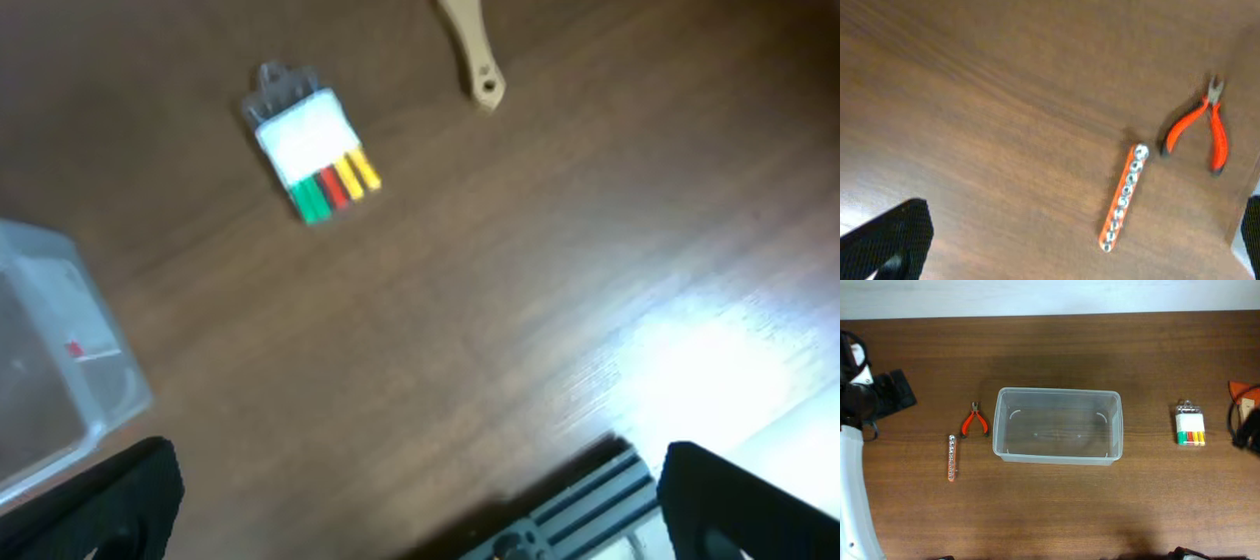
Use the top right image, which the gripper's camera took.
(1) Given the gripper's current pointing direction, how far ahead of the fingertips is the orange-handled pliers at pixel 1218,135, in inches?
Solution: Something like 9.6 inches.
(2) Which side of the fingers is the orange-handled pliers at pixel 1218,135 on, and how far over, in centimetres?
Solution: 14.5 centimetres right to line up with the orange-handled pliers at pixel 1218,135.
